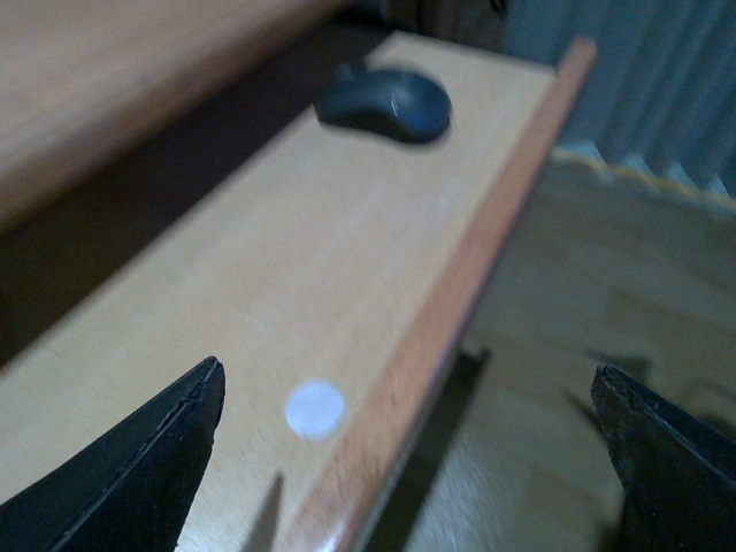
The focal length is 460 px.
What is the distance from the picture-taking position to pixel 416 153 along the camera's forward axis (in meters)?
0.293

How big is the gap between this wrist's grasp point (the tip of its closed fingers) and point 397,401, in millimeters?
66

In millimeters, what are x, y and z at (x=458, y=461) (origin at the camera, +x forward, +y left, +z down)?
(785, -156, 307)

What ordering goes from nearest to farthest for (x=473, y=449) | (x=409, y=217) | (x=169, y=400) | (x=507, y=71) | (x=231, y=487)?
(x=169, y=400) < (x=231, y=487) < (x=409, y=217) < (x=507, y=71) < (x=473, y=449)

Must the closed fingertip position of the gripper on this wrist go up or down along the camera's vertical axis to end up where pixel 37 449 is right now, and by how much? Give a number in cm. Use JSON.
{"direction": "down", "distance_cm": 4.1}

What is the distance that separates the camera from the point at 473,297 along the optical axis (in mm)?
200

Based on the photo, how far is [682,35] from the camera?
0.925m

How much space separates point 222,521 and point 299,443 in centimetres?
3.6

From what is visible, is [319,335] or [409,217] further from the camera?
[409,217]

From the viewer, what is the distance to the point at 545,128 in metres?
0.289

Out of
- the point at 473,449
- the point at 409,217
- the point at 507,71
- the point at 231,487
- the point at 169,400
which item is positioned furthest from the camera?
the point at 473,449

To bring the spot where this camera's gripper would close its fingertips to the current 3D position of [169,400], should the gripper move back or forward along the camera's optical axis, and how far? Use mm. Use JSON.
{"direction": "back", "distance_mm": 19}

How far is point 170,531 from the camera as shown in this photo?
0.266ft

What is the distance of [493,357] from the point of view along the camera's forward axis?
0.919 meters

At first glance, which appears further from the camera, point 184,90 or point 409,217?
point 409,217

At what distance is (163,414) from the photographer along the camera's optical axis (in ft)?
0.258

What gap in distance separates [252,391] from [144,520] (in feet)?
0.370

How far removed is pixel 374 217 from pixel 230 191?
0.272 ft

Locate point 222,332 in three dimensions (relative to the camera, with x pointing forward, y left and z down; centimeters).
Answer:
(20.2, 6.4, 2.2)

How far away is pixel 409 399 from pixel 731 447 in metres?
0.100

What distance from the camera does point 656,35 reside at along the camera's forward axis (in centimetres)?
93.4

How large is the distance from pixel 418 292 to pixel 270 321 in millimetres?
70

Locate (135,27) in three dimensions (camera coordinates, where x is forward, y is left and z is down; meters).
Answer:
(0.208, 0.107, -0.117)

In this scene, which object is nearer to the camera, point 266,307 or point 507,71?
point 266,307

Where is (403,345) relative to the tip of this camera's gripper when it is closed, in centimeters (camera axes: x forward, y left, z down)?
(8.1, -0.5, 0.4)

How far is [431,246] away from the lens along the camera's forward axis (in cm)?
24.1

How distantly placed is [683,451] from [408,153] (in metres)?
0.245
